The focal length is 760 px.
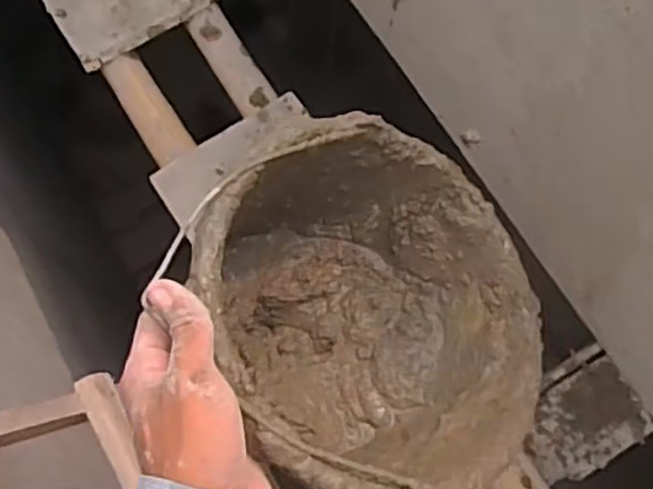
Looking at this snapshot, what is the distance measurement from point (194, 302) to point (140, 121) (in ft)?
3.635

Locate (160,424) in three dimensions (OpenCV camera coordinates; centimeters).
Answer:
(-7.6, 8.0, 35.6)

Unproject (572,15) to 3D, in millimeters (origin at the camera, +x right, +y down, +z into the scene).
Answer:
(295, -278, 895)

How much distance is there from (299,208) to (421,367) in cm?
14.7

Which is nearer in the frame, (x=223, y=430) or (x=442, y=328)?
(x=223, y=430)

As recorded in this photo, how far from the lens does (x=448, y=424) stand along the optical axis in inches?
20.89

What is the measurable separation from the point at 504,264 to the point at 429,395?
0.106 metres

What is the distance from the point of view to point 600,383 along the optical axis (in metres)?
1.400

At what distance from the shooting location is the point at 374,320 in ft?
1.925

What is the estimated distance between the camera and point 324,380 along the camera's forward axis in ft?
1.871

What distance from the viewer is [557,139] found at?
1093mm

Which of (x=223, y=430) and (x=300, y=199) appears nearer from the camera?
(x=223, y=430)

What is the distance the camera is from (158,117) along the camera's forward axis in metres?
1.420

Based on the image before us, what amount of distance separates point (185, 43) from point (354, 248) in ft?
3.268

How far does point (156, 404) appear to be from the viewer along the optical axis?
14.15 inches

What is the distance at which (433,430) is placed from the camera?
1.756 feet

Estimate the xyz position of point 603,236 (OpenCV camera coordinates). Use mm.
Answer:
(403, -17, 1135)

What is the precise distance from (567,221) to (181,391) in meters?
0.972

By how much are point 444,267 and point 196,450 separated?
0.923 feet

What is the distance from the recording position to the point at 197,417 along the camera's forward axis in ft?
1.140
